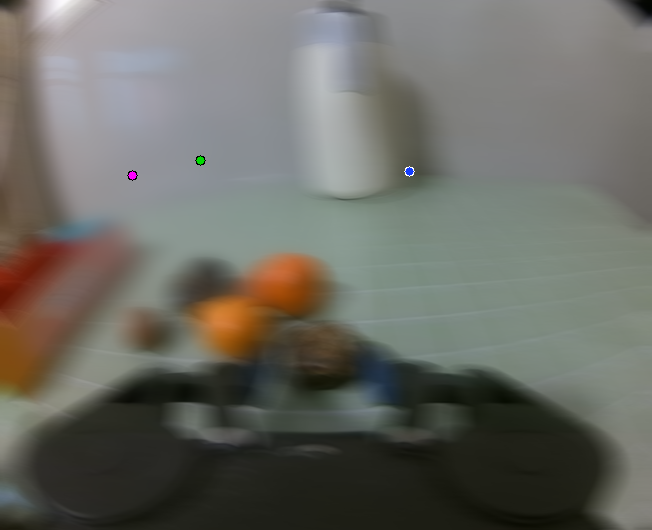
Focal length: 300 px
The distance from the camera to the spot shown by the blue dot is 486mm.
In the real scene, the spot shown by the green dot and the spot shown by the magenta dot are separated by 178mm, point to point.
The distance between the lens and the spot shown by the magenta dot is 535mm.
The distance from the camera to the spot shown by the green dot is 512mm.
